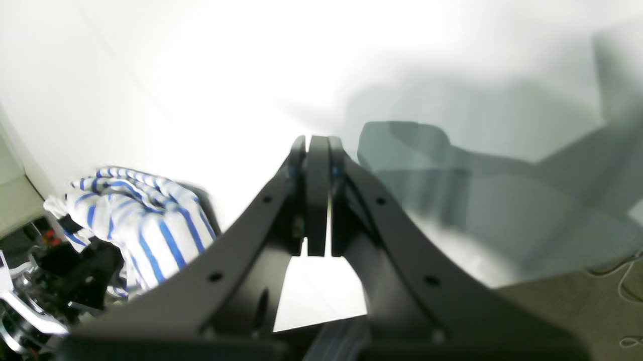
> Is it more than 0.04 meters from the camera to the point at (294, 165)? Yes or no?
yes
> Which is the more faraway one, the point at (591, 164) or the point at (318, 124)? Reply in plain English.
Of the pair the point at (591, 164) and the point at (318, 124), the one farther out is the point at (318, 124).
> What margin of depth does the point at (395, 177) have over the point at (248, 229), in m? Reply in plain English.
The depth gap between the point at (248, 229) and the farther point at (395, 177) is 0.081 meters.
